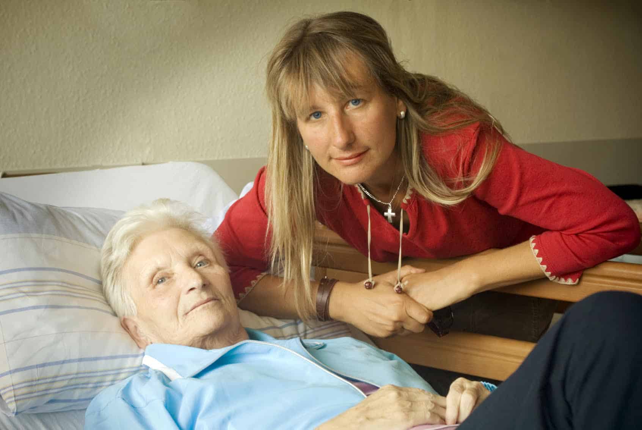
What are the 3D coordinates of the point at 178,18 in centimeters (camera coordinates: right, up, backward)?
(-52, 71, -225)

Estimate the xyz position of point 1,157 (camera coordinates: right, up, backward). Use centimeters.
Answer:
(-98, 18, -191)

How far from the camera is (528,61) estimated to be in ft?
10.6

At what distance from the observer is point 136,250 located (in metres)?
1.39

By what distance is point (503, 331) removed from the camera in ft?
5.57

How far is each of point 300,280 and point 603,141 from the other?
8.40ft

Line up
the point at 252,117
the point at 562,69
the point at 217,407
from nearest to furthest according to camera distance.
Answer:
the point at 217,407 → the point at 252,117 → the point at 562,69

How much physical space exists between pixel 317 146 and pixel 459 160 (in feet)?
1.02

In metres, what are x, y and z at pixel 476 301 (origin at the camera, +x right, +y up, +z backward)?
(0.41, -0.23, -1.65)

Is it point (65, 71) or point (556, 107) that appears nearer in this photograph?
point (65, 71)

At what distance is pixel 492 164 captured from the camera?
1.30m

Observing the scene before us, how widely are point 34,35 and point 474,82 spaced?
2051mm

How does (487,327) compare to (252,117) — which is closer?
(487,327)

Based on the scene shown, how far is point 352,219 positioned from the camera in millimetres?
1568

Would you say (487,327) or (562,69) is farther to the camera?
(562,69)

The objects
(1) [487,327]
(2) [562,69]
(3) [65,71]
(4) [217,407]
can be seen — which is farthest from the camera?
(2) [562,69]

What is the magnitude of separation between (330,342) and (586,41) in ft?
8.61

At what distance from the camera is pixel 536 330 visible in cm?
170

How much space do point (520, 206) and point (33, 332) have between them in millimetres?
1046

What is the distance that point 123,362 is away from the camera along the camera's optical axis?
1.36 meters

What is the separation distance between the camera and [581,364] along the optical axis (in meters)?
0.77

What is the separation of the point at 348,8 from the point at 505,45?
942 millimetres

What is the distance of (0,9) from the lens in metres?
1.83
